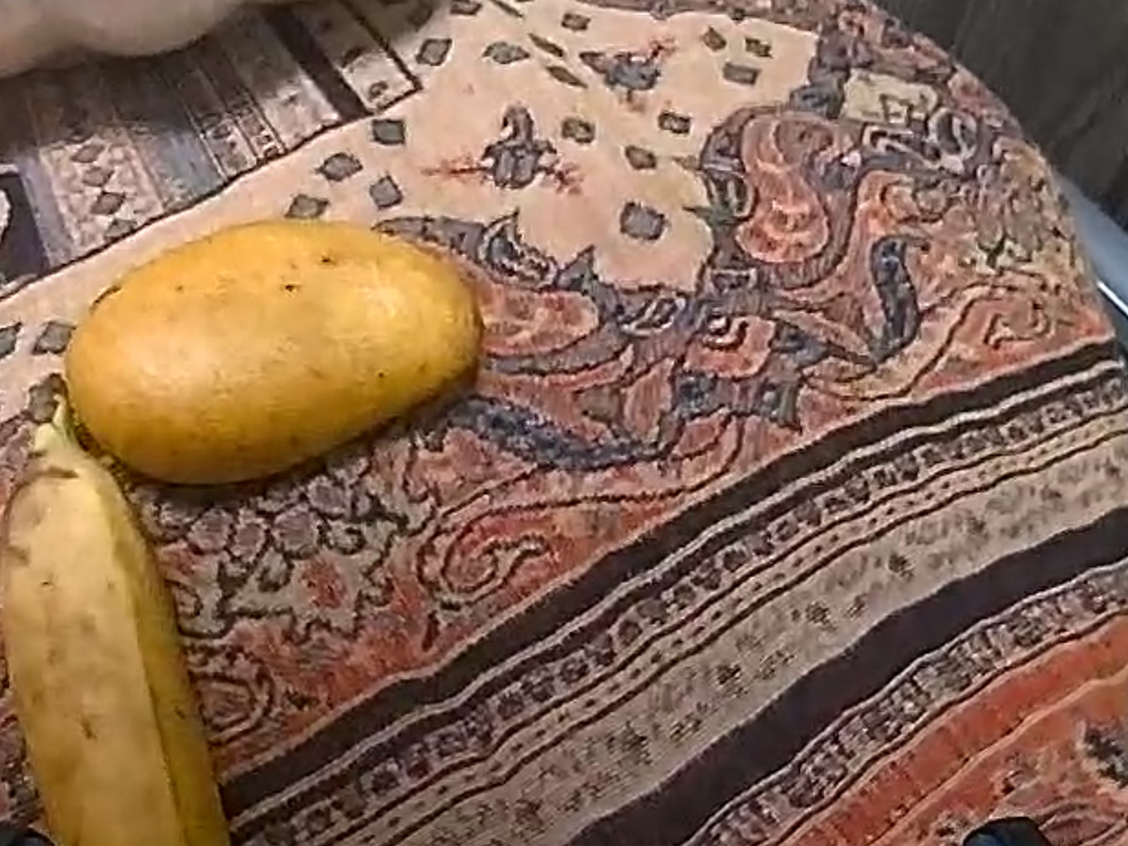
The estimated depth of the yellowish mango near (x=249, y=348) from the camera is 7.4 inches.
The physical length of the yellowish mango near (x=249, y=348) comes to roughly 2.9 inches.
